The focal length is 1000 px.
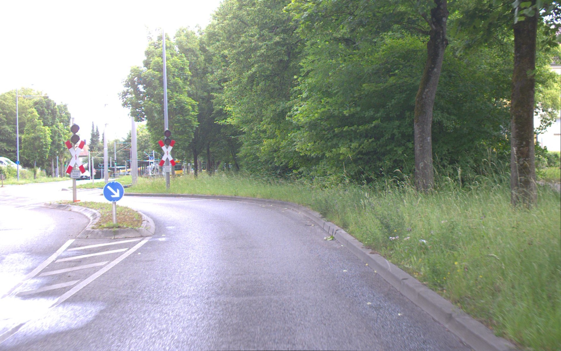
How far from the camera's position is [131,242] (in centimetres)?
1770

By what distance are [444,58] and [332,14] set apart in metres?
3.63

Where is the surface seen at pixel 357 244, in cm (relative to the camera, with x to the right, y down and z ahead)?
(125, 114, 1581)

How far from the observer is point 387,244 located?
14211 mm

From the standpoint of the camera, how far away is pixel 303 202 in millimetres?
27189

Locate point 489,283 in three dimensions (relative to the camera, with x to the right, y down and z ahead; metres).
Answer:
(2.02, 1.06, 9.58)

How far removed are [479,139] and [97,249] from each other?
1126cm

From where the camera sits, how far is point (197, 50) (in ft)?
209

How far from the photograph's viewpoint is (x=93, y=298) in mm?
10771

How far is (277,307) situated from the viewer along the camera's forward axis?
987 cm

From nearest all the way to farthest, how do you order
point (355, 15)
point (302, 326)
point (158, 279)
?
point (302, 326) < point (158, 279) < point (355, 15)

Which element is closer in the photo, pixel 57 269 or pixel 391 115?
pixel 57 269

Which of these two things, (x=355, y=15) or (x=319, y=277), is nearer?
(x=319, y=277)

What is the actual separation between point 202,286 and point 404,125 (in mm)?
13455

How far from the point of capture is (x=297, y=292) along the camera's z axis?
35.9 feet

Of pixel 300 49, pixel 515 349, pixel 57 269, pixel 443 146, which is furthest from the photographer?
pixel 300 49

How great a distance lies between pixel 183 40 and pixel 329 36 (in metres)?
36.3

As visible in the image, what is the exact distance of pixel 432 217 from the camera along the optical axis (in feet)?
53.1

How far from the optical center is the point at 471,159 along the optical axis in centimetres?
2445

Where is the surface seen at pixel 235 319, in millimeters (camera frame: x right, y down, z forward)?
(-406, 1361, 9301)

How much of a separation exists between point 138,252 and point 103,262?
1.32 m

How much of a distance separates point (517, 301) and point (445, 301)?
1.06m

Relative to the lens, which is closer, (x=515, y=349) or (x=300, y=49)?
(x=515, y=349)
